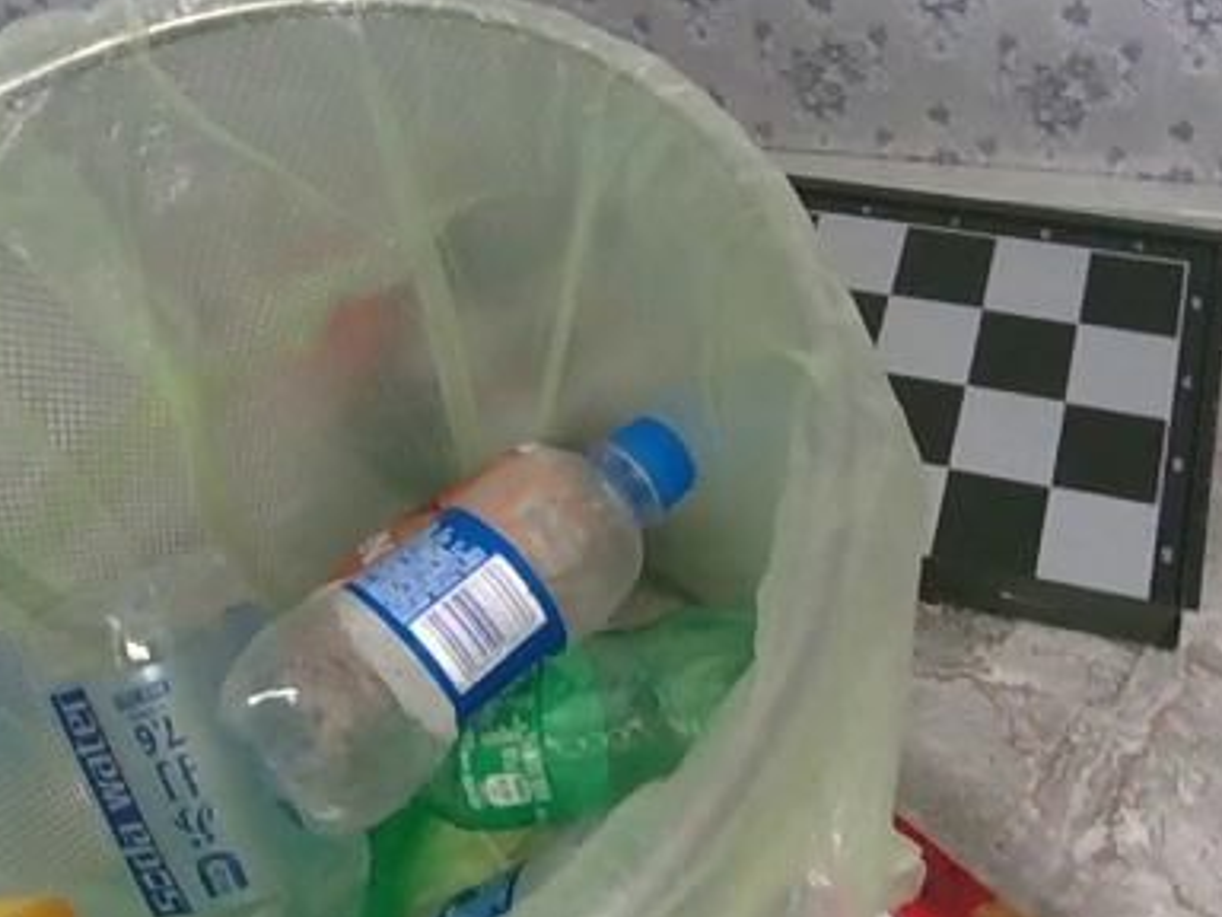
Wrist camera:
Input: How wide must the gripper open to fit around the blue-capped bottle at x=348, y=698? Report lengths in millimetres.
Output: Close to 53 mm.
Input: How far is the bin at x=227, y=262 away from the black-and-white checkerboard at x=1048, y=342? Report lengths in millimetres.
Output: That's roughly 324 mm.
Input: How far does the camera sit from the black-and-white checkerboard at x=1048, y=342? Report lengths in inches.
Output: It's 20.3 in away.
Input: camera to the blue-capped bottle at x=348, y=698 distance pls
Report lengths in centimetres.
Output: About 32.9 cm from the camera.
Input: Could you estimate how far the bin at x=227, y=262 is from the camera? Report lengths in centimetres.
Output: That's 36.0 cm.
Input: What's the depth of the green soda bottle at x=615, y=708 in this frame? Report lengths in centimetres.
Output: The camera is 38.4 cm from the green soda bottle at x=615, y=708.
